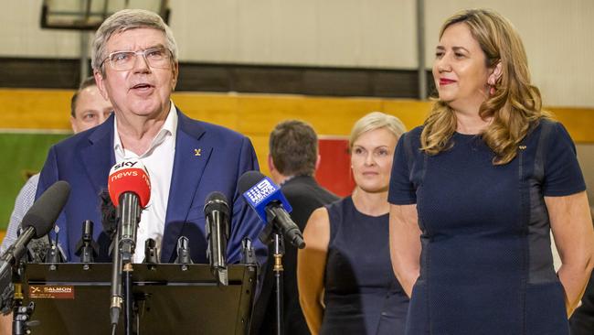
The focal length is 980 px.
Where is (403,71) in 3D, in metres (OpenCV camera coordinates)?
(1.26, -1.13, 11.59)

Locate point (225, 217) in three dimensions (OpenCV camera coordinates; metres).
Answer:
(-0.19, 0.13, 2.60)

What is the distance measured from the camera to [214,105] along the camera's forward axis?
10.5 m

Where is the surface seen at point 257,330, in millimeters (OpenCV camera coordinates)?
(-187, 766, 4586)

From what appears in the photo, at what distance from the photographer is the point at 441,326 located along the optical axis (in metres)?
2.91

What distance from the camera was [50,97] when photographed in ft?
33.6

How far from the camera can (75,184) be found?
3.27 metres

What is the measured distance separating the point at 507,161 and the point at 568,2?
971 cm

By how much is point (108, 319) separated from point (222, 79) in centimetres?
857

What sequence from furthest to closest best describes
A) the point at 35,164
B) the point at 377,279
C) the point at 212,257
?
the point at 35,164, the point at 377,279, the point at 212,257

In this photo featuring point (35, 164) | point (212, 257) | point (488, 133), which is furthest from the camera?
point (35, 164)

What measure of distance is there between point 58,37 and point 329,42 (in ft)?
10.2

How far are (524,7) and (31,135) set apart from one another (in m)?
6.02

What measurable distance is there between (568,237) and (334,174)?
24.2ft

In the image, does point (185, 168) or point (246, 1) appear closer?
point (185, 168)

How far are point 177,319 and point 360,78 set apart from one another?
29.5 feet

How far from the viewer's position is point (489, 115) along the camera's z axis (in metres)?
3.02

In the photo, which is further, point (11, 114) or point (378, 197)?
point (11, 114)

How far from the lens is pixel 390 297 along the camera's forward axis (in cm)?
418

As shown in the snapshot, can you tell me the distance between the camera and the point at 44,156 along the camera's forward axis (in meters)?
9.95

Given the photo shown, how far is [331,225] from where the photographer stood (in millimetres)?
4422

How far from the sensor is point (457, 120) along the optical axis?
3.07 meters

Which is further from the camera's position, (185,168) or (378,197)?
(378,197)
